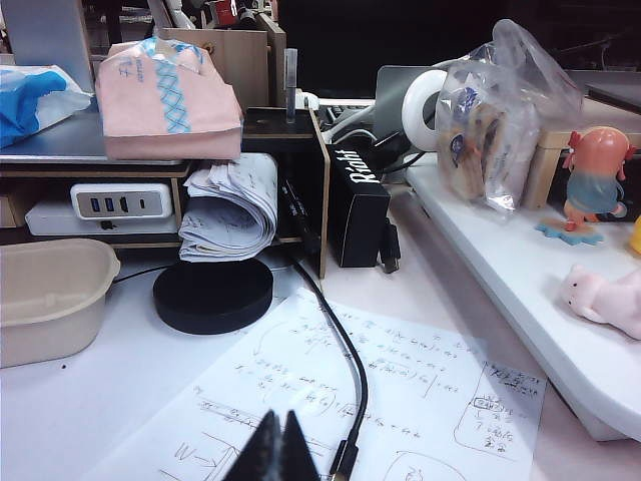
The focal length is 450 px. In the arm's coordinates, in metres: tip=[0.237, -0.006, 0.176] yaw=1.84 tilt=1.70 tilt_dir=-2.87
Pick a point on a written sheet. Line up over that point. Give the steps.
Written sheet: pixel (390, 392)
Going straight down, the gripper lands: below the picture
Error right in the picture ~ 0.054 m
Error up in the picture ~ 0.175 m
Picture right, in the arm's axes = (cos(yaw), sin(yaw)) = (cos(1.84), sin(1.84)) = (-0.266, 0.964)
Picture up, in the arm's axes = (-sin(yaw), cos(yaw)) = (-0.964, -0.266)
Move = error right * picture right + error up * picture up = 0.054 * (-0.266, 0.964) + 0.175 * (-0.964, -0.266) = (-0.183, 0.006) m
Target = tip + move = (0.237, -0.006) + (-0.183, 0.006) = (0.054, 0.000) m
Length of the move = sqrt((-0.183)**2 + 0.006**2) = 0.183 m
Lined up to begin with (within 0.02 m)? 0.183 >= 0.02, so no
